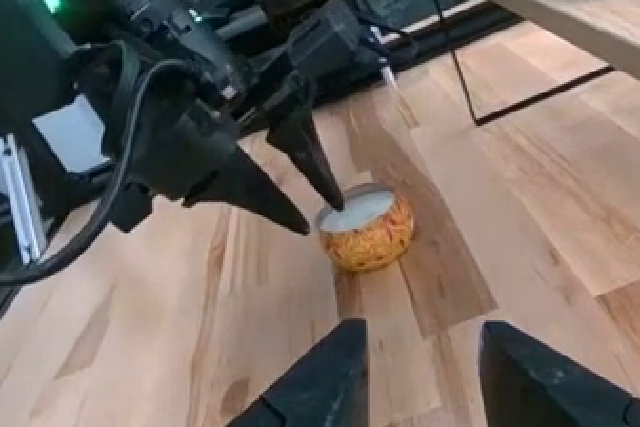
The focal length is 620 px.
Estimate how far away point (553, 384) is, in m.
0.079
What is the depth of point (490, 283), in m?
0.351
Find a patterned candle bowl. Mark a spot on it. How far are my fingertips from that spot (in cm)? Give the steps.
Where the fingertips would meet: pixel (436, 344), depth ≈ 10.9 cm
Patterned candle bowl: pixel (366, 233), depth ≈ 38.5 cm
Ahead = object depth - fingertip depth = 38.5 - 10.9 = 27.6 cm
Right of the fingertips ≈ -1.7 cm
Down from the fingertips ≈ -2.2 cm
Straight-line distance = √(ahead² + right² + down²) = √(27.6² + (-1.7)² + (-2.2)²) = 27.7 cm
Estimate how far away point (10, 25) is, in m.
0.233
